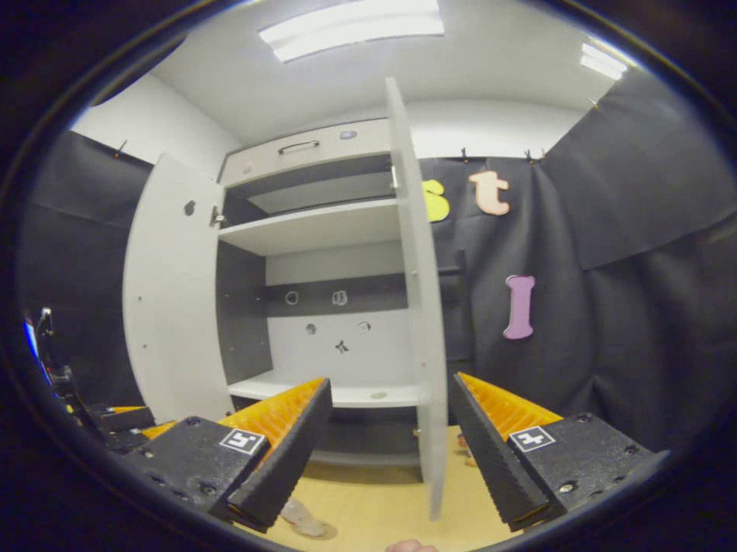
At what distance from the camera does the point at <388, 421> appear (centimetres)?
70.0 centimetres.
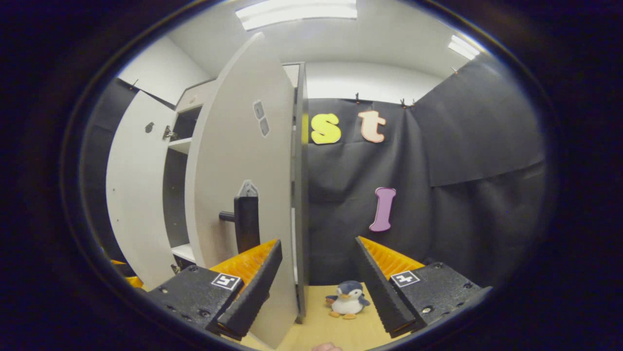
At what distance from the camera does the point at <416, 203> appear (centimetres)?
78.0 centimetres.
